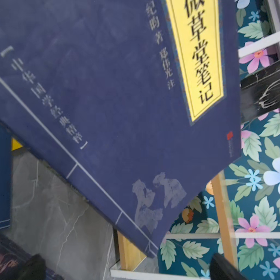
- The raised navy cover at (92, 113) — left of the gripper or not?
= Yes.
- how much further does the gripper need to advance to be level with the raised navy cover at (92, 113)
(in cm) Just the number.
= 3.5
